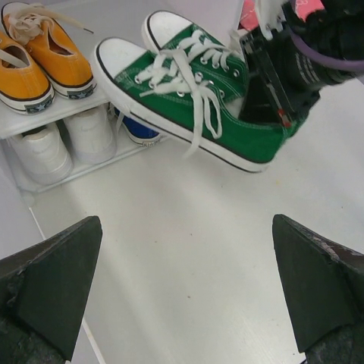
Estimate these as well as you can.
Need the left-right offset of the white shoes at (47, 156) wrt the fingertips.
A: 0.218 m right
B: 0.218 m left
B

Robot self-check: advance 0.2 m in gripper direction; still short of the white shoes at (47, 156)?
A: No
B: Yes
B

